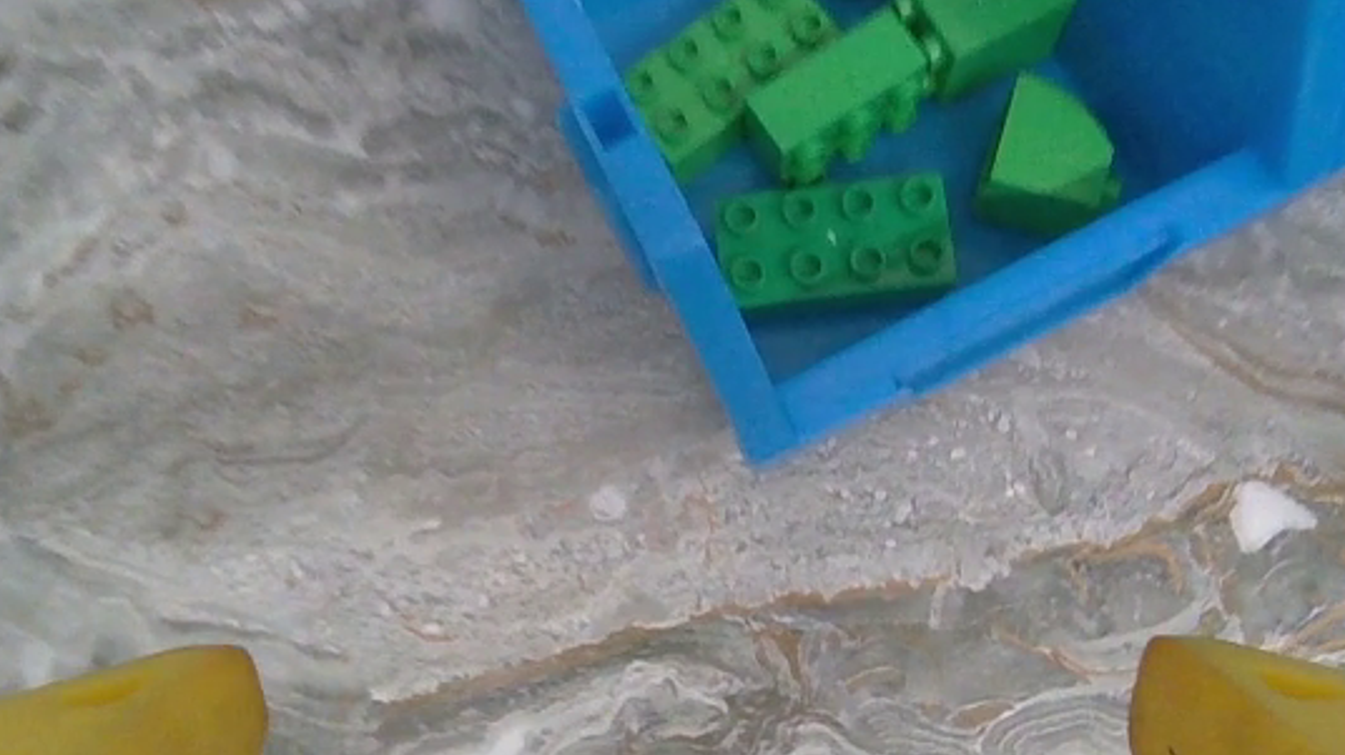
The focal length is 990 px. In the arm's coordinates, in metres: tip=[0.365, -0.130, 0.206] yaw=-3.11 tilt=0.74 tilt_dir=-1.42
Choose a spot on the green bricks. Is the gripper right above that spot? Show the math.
Green bricks: pixel (854, 81)
Where the gripper would land: (762, 648)
Error right in the picture ≈ 0.030 m
Error up in the picture ≈ 0.147 m
Picture right, in the arm's axes = (cos(yaw), sin(yaw)) = (cos(-3.11), sin(-3.11)) = (-1.000, -0.032)
Picture up, in the arm's axes = (-sin(yaw), cos(yaw)) = (0.032, -1.000)
Move = error right · picture right + error up · picture up = 0.030 · (-1.000, -0.032) + 0.147 · (0.032, -1.000) = (-0.025, -0.148) m
New position = tip + move = (0.365, -0.130) + (-0.025, -0.148) = (0.340, -0.278) m
Length of the move = √((-0.025)² + (-0.148)²) = 0.150 m
Lined up (within 0.02 m)? 0.150 ≥ 0.02, so no
